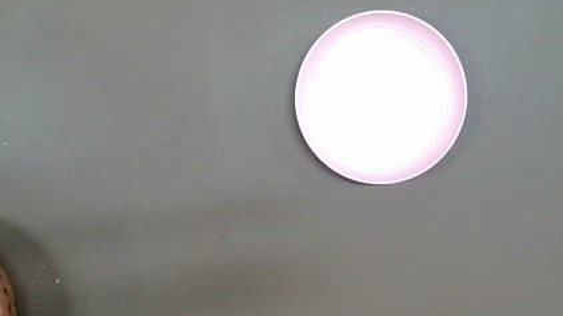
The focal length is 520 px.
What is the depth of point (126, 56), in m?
0.61
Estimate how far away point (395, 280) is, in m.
0.64
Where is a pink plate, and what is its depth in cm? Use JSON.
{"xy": [380, 84], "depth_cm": 60.1}
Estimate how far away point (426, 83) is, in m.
0.60
